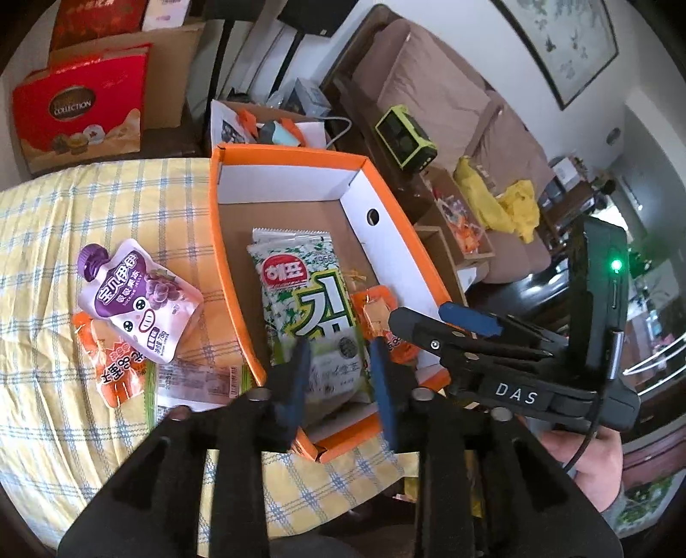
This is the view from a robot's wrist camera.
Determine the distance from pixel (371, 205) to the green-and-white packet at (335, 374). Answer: 7.5 inches
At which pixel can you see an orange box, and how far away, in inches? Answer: (215, 241), 6.3 inches
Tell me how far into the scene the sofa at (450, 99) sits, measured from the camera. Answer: 29.6 inches
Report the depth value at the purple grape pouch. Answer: 6.0 inches
